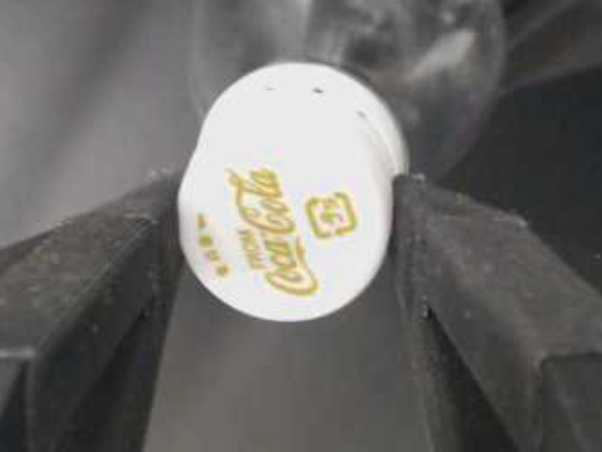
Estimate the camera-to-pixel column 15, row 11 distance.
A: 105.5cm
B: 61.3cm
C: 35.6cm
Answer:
C: 35.6cm
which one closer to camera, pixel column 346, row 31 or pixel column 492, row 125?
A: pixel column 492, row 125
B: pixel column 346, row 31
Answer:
B: pixel column 346, row 31
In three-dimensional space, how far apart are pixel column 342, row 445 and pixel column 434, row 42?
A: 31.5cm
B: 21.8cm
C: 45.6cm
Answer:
B: 21.8cm
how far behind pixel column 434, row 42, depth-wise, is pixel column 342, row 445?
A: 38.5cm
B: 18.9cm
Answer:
B: 18.9cm
